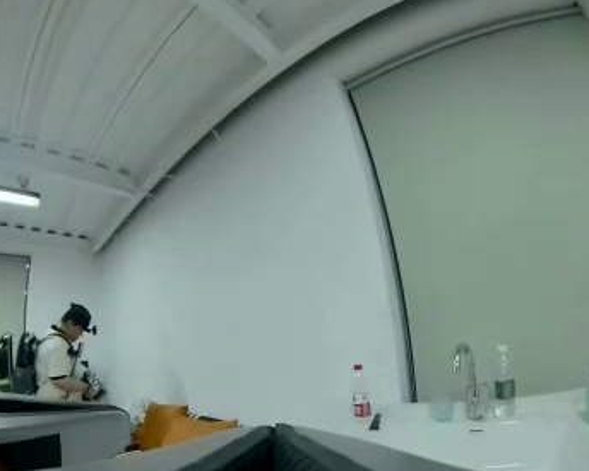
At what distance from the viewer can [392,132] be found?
1443mm

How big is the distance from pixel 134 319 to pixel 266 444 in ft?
10.185

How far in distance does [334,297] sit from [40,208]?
4.110 metres

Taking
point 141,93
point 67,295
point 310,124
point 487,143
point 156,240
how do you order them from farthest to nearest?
1. point 67,295
2. point 156,240
3. point 141,93
4. point 310,124
5. point 487,143

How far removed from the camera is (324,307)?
120.9 centimetres

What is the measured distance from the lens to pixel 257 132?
188.9 centimetres

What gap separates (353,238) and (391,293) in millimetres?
307

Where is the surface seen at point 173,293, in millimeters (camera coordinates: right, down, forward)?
(-1050, 478, 2057)

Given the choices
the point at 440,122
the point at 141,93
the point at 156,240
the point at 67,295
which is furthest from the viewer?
the point at 67,295

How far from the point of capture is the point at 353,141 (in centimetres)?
138.5

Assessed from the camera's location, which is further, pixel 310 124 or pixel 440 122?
pixel 310 124

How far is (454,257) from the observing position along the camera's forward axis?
1.098 m

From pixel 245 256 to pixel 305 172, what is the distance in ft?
2.065

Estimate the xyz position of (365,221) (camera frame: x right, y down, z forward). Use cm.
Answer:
(33.1, -6.9, 121.8)

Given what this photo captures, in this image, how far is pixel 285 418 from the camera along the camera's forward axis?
1.143 m

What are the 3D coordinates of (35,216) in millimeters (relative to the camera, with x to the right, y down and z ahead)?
(-3794, -509, 2853)

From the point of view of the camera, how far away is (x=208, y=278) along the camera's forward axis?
181.5 cm

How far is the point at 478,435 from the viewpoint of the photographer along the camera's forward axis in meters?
0.536

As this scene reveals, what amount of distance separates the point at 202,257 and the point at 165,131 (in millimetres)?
1302

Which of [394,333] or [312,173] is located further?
[312,173]

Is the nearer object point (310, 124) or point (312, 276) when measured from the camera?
point (312, 276)

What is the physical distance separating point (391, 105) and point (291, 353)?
152.6 cm

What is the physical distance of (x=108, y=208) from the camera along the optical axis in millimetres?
3157
